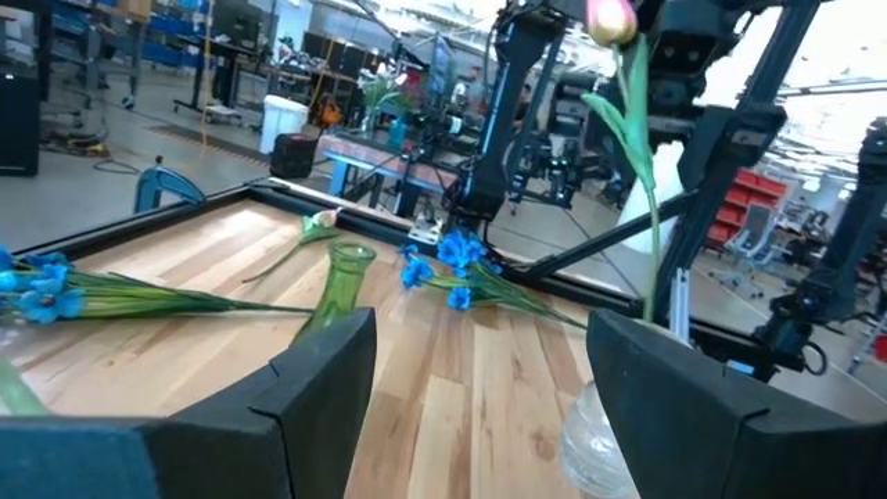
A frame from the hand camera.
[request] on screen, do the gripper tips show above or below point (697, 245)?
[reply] In the photo, the gripper tips are below point (697, 245).
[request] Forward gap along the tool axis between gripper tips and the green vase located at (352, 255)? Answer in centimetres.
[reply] 22.2cm along the approach axis.
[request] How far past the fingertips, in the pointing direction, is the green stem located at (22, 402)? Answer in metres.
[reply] The green stem located at (22, 402): 0.135m.
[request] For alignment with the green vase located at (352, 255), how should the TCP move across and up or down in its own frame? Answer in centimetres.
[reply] The gripper should go 8.2cm to the left and 6.1cm down.
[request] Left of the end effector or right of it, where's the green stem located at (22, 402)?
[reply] Left, no doubt.
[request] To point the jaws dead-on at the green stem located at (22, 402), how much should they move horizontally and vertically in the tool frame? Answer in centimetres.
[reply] To line the gripper up with the green stem located at (22, 402) in its own frame, it should move 27.9cm to the left and 12.9cm down.
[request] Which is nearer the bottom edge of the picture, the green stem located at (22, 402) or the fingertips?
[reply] The green stem located at (22, 402) is nearer the bottom of the picture than the fingertips.
